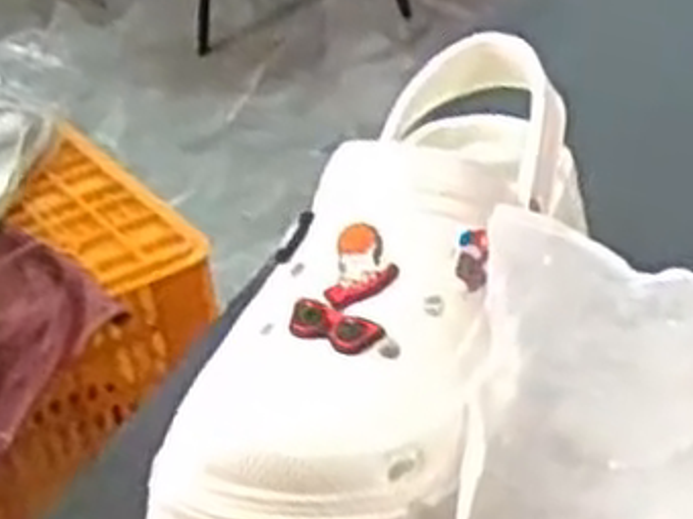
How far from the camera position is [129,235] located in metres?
1.489

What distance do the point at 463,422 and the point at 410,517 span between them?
35mm

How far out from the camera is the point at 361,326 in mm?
474

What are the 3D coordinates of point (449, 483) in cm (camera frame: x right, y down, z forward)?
(3.3, 7.1, 46.6)

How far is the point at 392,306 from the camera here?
481 millimetres

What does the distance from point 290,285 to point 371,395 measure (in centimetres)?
5.6

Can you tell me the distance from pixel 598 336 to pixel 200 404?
0.440ft

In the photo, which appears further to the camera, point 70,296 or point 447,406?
point 70,296

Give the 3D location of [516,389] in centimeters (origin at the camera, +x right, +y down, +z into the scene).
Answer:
(5.5, 4.2, 47.8)

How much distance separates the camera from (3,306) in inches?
53.88

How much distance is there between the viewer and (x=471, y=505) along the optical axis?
456 millimetres

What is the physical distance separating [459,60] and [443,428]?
18.2cm

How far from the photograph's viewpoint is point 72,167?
1625 millimetres

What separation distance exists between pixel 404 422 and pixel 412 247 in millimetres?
63

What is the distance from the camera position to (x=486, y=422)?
1.544ft

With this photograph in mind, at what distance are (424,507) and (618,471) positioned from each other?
67 mm

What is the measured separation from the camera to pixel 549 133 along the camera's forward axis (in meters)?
0.563

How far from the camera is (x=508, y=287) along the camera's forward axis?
47.8cm

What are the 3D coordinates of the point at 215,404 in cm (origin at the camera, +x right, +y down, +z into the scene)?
(-4.2, 4.6, 47.2)

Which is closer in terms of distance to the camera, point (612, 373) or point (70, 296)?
point (612, 373)
